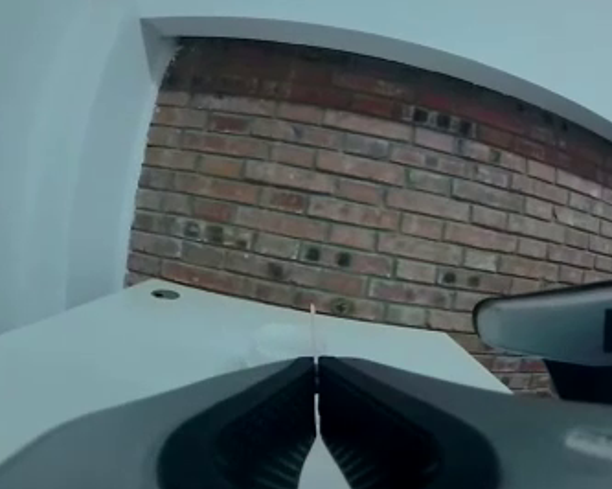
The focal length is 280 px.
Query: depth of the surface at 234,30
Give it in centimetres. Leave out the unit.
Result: 55.6
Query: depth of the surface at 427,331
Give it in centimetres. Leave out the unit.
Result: 67.3
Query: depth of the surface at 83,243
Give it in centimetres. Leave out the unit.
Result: 53.8
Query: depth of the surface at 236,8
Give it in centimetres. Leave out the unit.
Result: 49.5
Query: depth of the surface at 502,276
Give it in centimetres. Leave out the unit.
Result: 67.4
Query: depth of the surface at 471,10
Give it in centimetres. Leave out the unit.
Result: 47.7
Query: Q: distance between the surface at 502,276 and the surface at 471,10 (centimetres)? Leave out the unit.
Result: 69.6
